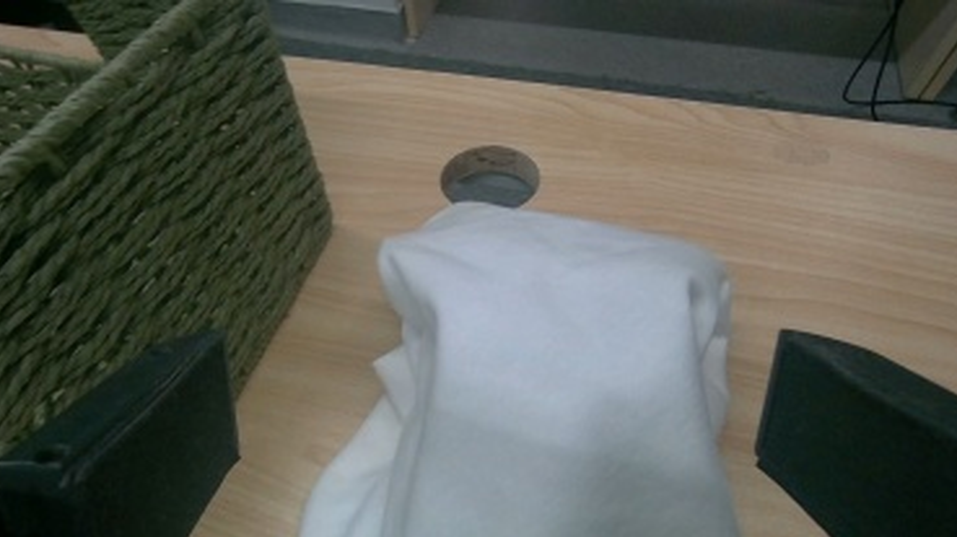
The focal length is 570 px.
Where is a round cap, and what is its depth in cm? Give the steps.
Location: (491, 172)
Edge pixels: (442, 176), (538, 176)
Apparent span = 538 - 442 = 96 px
Actual span ≈ 5.0 cm
Depth = focal length * actual span / apparent span = 570 * 5.0 / 96 = 29.7 cm
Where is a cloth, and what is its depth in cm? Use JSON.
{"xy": [545, 429], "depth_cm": 12.5}
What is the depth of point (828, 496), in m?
0.077
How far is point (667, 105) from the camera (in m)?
0.307
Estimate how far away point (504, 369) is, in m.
0.133
